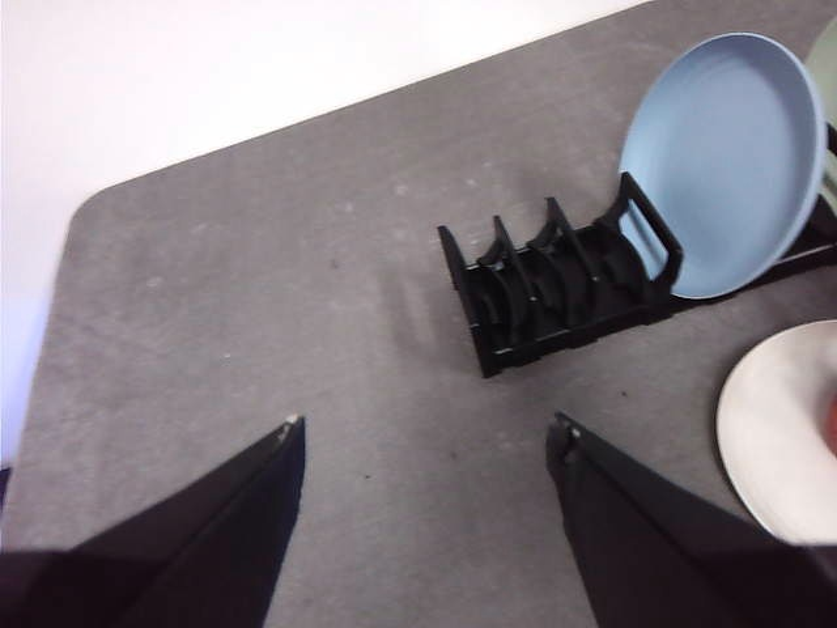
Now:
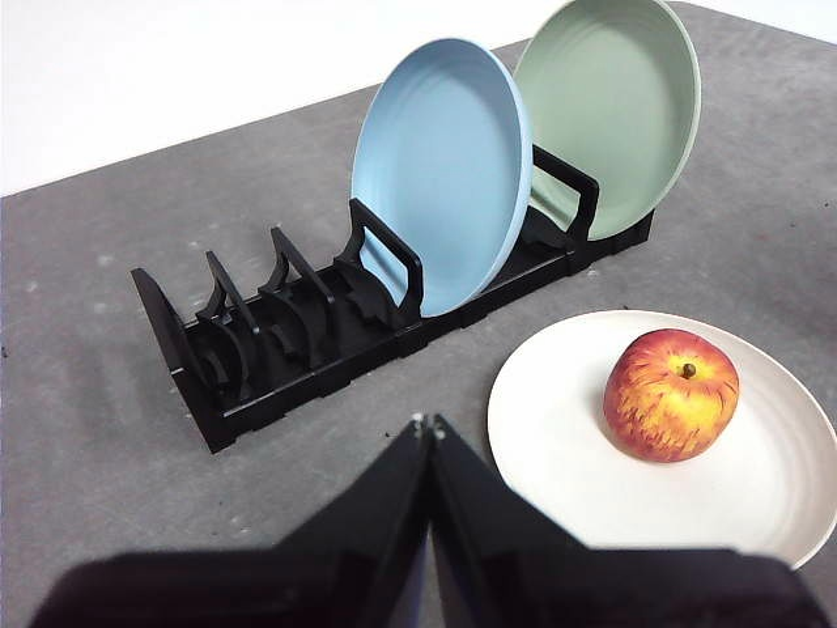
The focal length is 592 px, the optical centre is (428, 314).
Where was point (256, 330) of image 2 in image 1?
[532, 296]
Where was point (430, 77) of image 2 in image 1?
[725, 62]
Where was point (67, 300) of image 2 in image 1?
[375, 224]
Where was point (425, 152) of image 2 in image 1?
[706, 135]
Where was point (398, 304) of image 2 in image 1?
[651, 277]
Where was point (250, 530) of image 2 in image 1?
[512, 445]
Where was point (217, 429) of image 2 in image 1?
[490, 362]
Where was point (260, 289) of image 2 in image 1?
[529, 244]
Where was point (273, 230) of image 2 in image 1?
[550, 198]
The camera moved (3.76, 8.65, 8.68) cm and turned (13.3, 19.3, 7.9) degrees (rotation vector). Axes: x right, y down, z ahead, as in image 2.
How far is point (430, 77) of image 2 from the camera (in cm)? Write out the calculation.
In image 1: (725, 62)
Lens distortion: small
Corrected for the turn = (725, 62) rotated by (-13.3, -19.3, -7.9) degrees = (471, 208)
Shift in y = 208 − 77 = 131 px
Pixels from centre = 208 − 314 = -106 px
Depth = (focal length × move down − pixels from centre × move ahead) ÷ shift = (592 × 8.65 − (-106) × 8.68) ÷ 131 = (5120.8 − (-920.08)) ÷ 131 = 6040.88 ÷ 131 = 46.1 cm
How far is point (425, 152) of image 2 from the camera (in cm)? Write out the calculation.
In image 1: (706, 135)
Lens distortion: small
Corrected for the turn = (706, 135) rotated by (-13.3, -19.3, -7.9) degrees = (468, 268)
Shift in y = 268 − 152 = 116 px
Pixels from centre = 268 − 314 = -46 px
Depth = (focal length × move down − pixels from centre × move ahead) ÷ shift = (592 × 8.65 − (-46) × 8.68) ÷ 116 = (5120.8 − (-399.28)) ÷ 116 = 5520.08 ÷ 116 = 47.6 cm
